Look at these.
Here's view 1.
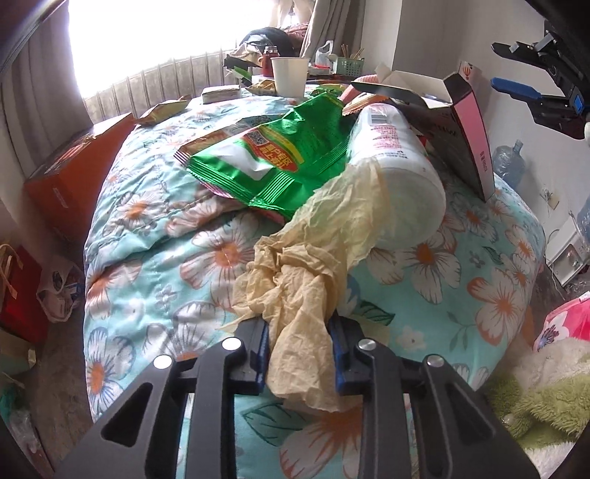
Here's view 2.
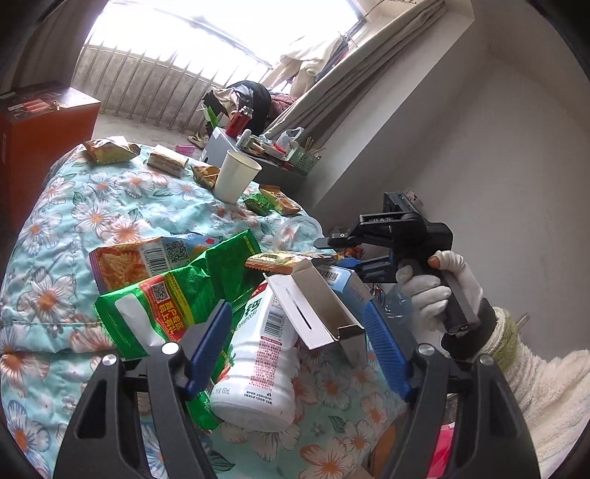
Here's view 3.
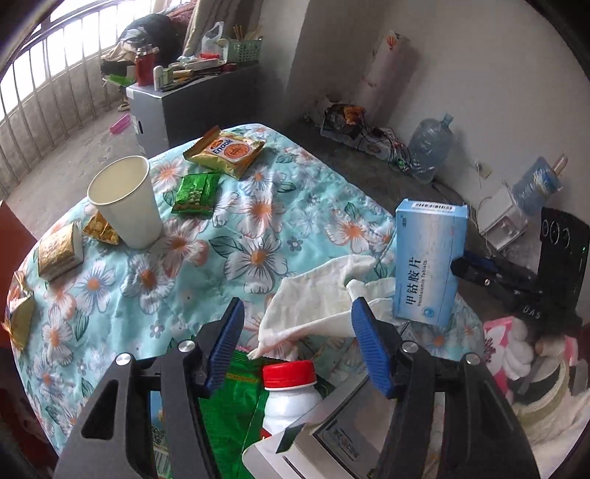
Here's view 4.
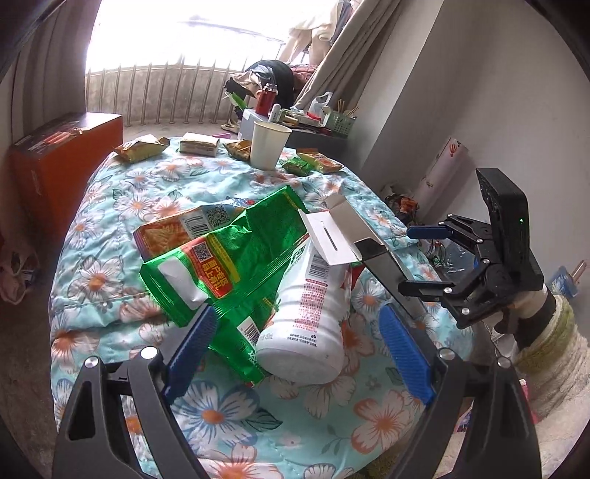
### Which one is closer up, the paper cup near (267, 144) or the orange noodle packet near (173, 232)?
The orange noodle packet is the nearer one.

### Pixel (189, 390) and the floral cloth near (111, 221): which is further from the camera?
I think the floral cloth near (111, 221).

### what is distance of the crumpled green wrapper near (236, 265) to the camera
208 millimetres.

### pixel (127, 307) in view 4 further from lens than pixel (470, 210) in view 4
no

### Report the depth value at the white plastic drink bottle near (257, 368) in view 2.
That's 145 millimetres.

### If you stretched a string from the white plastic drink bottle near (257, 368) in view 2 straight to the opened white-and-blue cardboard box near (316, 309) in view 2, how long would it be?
~71 millimetres

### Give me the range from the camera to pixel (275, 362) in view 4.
Close to 140 millimetres.

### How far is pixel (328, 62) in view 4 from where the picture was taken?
Around 1023 millimetres.

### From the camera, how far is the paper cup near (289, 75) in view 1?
315 millimetres from the camera.

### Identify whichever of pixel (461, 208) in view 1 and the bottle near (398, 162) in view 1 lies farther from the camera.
It would be pixel (461, 208) in view 1.

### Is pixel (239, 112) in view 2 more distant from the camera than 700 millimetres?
yes

